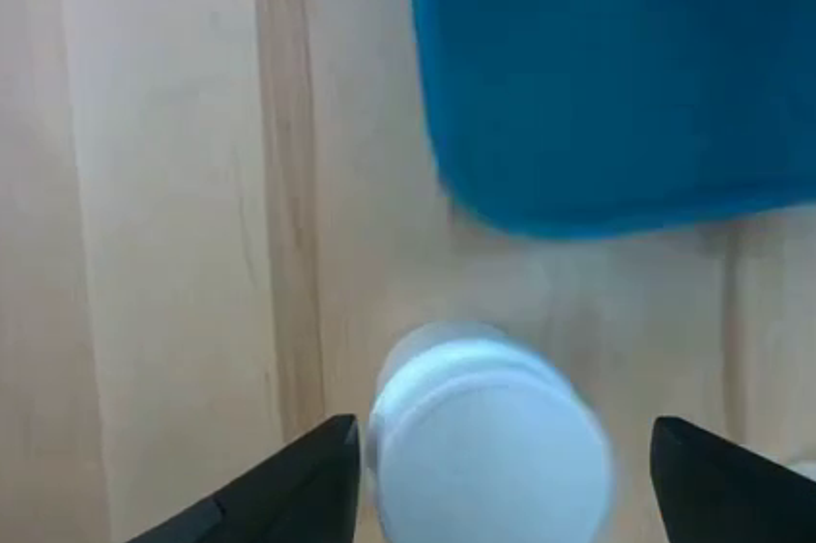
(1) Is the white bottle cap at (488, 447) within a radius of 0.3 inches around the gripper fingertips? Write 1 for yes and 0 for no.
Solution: 0
